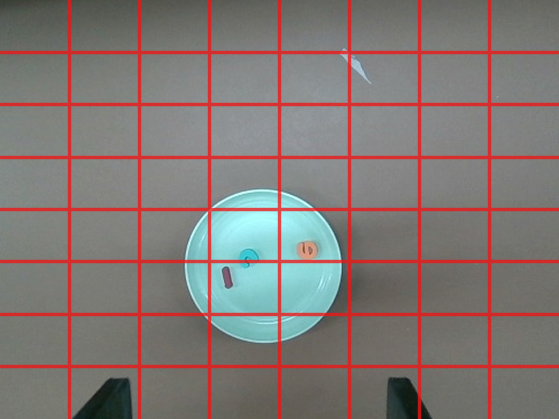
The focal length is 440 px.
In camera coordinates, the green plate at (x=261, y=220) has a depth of 22.1 in.
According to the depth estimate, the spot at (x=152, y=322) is 23.2 in from the camera.
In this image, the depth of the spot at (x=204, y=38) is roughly 21.7 in.
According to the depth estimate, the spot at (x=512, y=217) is 21.7 in from the camera.
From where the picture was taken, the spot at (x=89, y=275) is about 23.1 in away.
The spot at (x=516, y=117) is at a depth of 21.2 in.
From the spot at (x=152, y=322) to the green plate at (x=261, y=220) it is 8.1 in.
